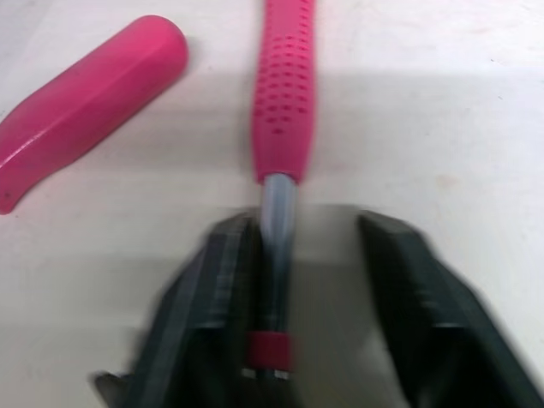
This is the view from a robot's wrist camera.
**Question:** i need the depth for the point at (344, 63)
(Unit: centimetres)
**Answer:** 12.9cm

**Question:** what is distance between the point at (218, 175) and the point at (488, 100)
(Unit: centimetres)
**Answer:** 9.9cm

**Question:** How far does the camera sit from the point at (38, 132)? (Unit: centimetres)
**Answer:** 10.2cm

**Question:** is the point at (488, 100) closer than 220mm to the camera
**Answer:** yes

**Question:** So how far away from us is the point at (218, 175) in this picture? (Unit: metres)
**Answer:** 0.109m

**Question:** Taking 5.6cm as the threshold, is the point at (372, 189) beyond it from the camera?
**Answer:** yes

